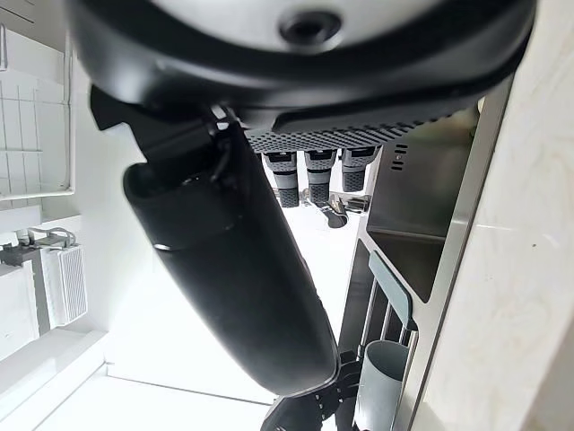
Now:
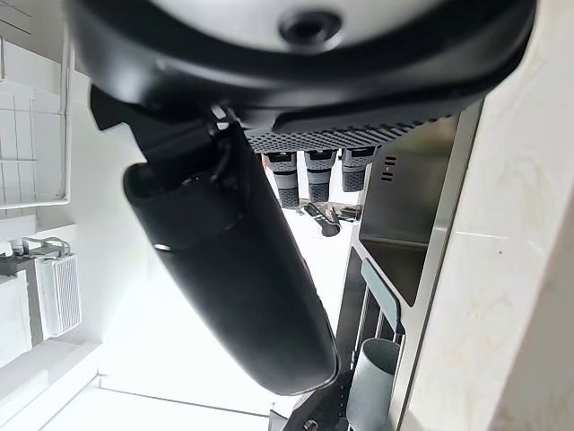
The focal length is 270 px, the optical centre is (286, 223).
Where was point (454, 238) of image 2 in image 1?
[476, 232]
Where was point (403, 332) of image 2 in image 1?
[415, 329]
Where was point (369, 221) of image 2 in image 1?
[378, 212]
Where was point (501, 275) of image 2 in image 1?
[535, 271]
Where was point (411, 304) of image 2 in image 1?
[425, 300]
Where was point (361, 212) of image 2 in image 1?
[370, 203]
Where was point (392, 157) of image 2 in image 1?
[403, 145]
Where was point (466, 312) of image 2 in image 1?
[491, 311]
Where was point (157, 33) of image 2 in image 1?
on the gripper
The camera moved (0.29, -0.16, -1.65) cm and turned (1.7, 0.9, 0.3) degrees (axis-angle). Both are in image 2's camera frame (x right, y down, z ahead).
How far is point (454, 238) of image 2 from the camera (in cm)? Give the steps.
In image 1: (476, 232)
Lens distortion: small
With the camera's turn undone = (476, 232) rotated by (-1.7, -0.9, -0.3) degrees = (470, 239)
Parallax in x = 470 - 454 = 16 px
Pixels from centre = 470 - 286 = 184 px
Depth = (focal length * move right - pixels from centre * move ahead) / parallax = (270 * 0.29 - 184 * (-1.65)) / 16 = (78.3 - (-303.6)) / 16 = 381.9 / 16 = 23.9 cm
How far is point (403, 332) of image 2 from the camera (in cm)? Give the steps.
In image 1: (415, 329)
Lens distortion: small
With the camera's turn undone = (415, 329) rotated by (-1.7, -0.9, -0.3) degrees = (412, 337)
Parallax in x = 412 - 403 = 9 px, too small to triangulate
Depth: about 30.0 cm
